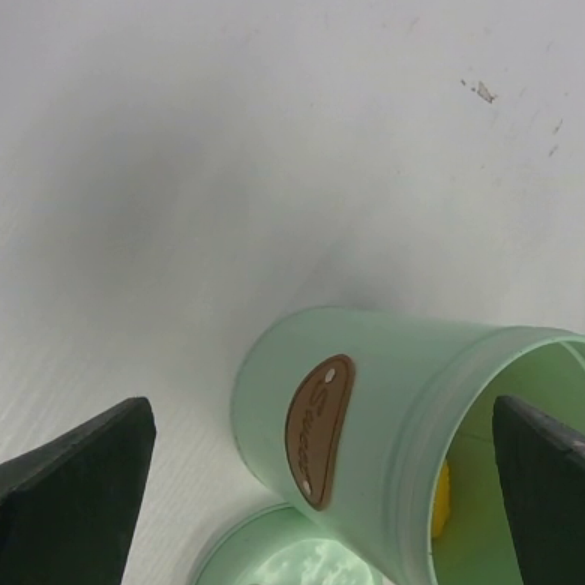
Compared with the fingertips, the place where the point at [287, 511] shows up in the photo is lower.
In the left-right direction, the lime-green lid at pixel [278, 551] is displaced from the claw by 0.9 in to the left.
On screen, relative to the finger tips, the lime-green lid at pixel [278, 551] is lower.
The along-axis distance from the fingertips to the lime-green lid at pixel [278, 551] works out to 0.8 in.
